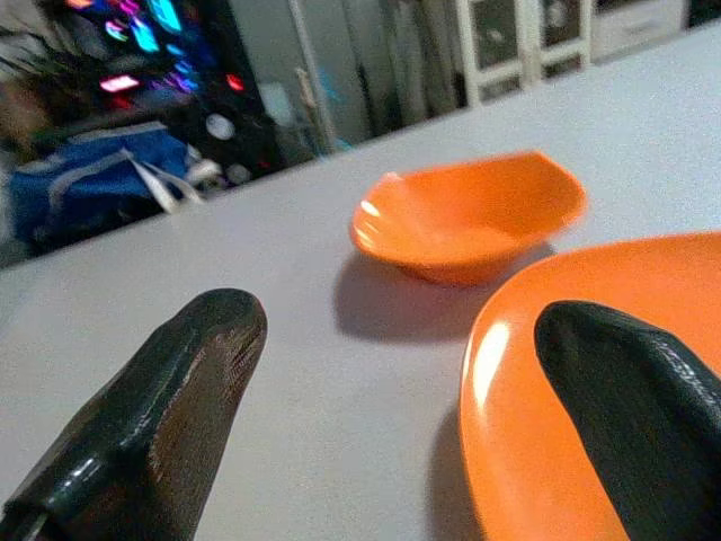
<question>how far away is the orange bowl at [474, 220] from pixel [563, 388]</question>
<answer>32.4 cm</answer>
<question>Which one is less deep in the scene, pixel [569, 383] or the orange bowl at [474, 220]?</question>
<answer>pixel [569, 383]</answer>
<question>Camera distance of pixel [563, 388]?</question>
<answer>9.4 cm</answer>
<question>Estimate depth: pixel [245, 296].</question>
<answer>9.3 cm</answer>
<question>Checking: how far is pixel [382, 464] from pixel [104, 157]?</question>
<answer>75.0 cm</answer>
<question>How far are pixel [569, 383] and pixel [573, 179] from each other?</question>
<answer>29.1 cm</answer>
